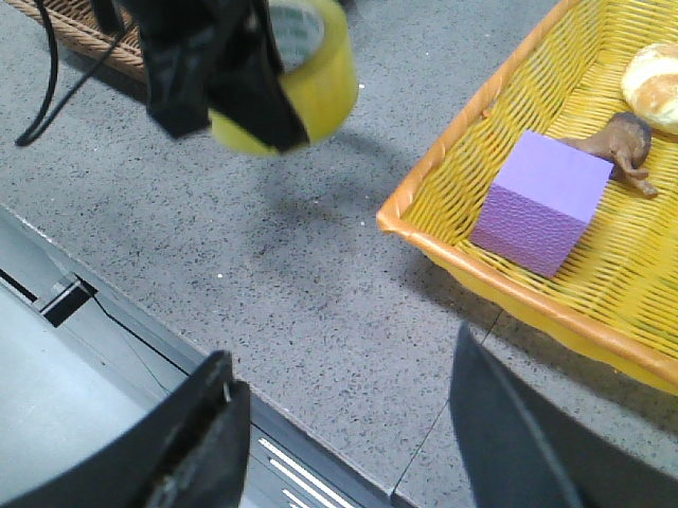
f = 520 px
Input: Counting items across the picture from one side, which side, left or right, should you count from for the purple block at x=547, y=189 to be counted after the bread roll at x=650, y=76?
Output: Right
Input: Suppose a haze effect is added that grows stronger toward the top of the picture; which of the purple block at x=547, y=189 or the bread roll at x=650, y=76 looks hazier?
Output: The bread roll
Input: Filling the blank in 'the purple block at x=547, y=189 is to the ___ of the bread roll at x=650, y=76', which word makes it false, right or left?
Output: Right
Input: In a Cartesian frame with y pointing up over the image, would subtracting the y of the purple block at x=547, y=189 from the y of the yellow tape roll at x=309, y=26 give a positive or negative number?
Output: Positive
